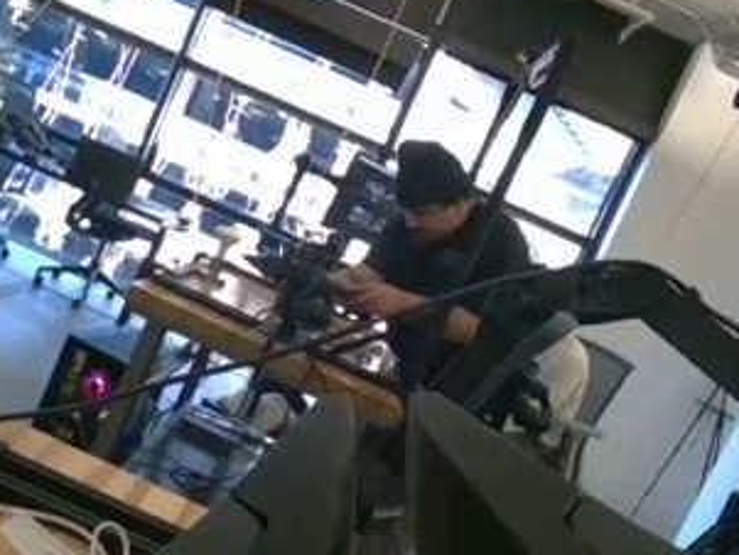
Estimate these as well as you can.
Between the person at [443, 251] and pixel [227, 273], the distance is 84 cm.
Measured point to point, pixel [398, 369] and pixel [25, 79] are 359 cm apart.
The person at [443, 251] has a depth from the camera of 203 cm.
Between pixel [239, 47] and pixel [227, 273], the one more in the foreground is pixel [227, 273].
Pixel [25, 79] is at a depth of 464 cm.
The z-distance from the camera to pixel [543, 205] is 485 cm.
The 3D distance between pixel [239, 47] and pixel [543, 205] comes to 204 cm.
